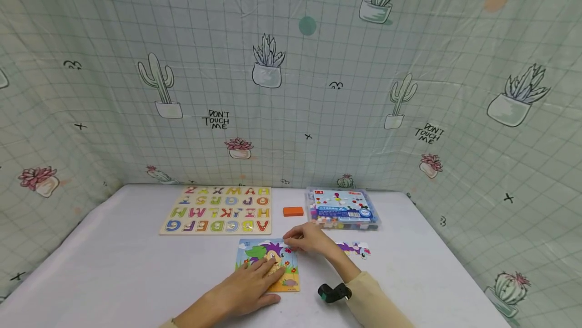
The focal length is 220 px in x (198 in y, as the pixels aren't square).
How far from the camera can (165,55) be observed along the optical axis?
48.6 centimetres

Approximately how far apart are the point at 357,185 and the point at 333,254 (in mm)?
382

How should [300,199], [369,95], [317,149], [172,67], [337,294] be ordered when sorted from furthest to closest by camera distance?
[300,199] > [317,149] > [369,95] > [172,67] > [337,294]

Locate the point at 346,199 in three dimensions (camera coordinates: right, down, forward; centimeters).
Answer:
(18.8, 12.5, 70.9)

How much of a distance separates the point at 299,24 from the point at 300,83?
134 millimetres

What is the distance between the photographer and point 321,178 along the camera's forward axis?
2.470 ft

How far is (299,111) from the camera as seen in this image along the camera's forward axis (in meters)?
0.60

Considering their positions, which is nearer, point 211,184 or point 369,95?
point 369,95

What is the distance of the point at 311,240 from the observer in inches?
19.46

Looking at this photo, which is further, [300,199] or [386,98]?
[300,199]

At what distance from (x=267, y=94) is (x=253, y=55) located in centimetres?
10.3

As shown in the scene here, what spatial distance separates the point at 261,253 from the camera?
1.835ft

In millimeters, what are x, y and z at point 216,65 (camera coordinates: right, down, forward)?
(-166, -256, 514)

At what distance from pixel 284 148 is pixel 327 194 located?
0.734ft

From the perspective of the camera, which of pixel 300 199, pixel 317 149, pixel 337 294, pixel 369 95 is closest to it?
pixel 337 294

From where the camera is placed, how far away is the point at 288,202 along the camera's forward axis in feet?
2.39

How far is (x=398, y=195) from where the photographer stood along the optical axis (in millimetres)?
823

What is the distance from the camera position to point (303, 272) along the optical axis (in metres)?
0.53

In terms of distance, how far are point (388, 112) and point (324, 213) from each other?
0.36m

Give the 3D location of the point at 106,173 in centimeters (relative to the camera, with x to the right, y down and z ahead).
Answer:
(-55.5, 2.8, 67.8)

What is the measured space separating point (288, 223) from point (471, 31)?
2.220 ft

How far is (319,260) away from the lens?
1.840 ft
